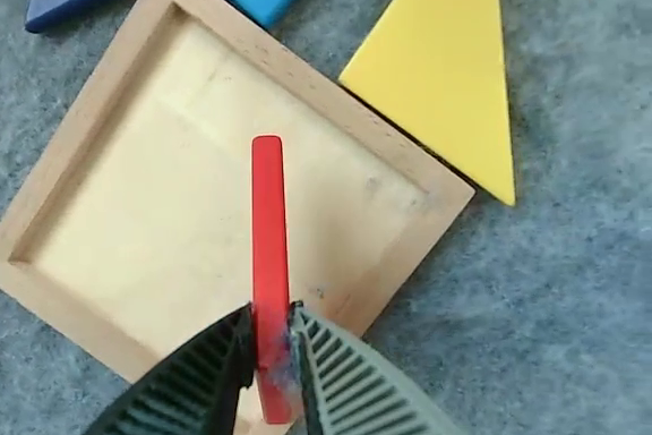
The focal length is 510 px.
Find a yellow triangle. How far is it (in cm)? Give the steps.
Pixel: (448, 76)
Opposite edges: (360, 97), (506, 85)
Span in the image = sqrt((506 - 360)**2 + (97 - 85)**2) = 146 px
True span ~ 4.3 cm
Distance from the camera = focal length * true span / span in the image = 510 * 4.3 / 146 = 15.0 cm
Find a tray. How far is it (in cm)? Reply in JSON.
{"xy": [83, 126], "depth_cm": 16.5}
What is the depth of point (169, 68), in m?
0.163
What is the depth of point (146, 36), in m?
0.161
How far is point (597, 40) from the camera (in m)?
0.156
